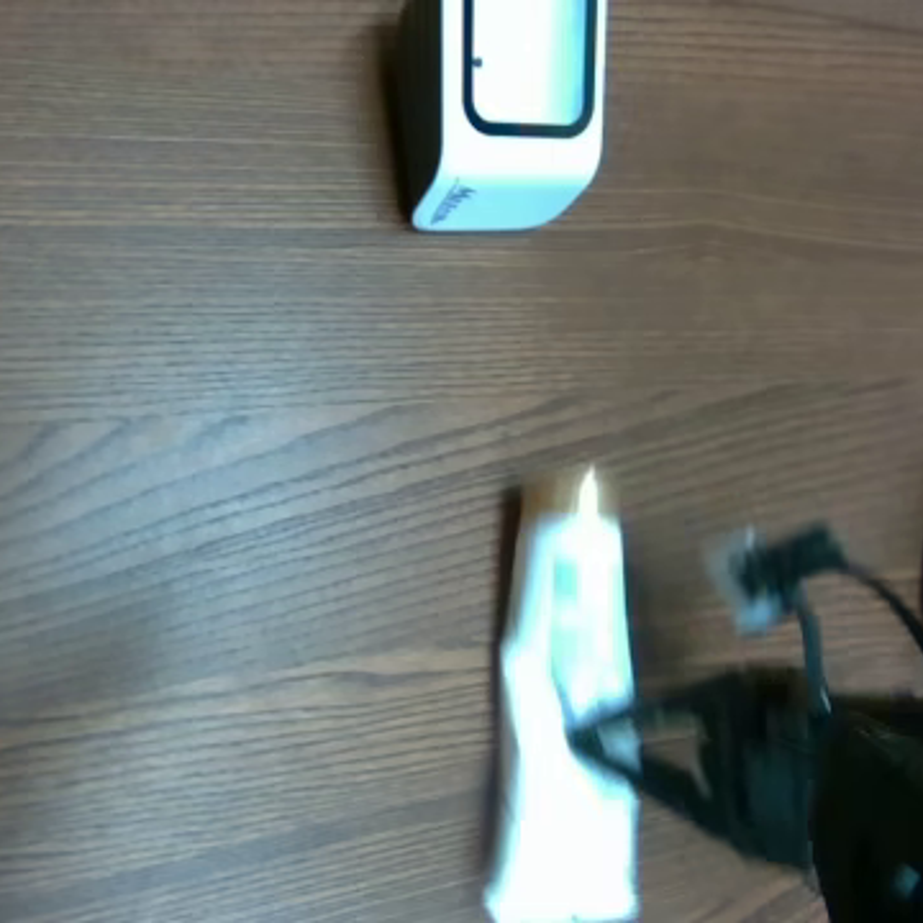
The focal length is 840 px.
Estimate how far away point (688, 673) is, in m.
0.463
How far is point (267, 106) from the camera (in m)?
0.412
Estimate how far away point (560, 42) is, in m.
0.383
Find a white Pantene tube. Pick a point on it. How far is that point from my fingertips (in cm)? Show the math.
Where the fingertips would meet: at (353, 758), depth ≈ 9.5 cm
White Pantene tube: at (565, 849), depth ≈ 40.0 cm
Forward = object depth - fingertip depth = 40.0 - 9.5 = 30.5 cm
Right of the fingertips ≈ 9.9 cm
Down from the fingertips ≈ 15.2 cm
Distance = sqrt(forward^2 + right^2 + down^2) = sqrt(30.5^2 + 9.9^2 + 15.2^2) = 35.5 cm
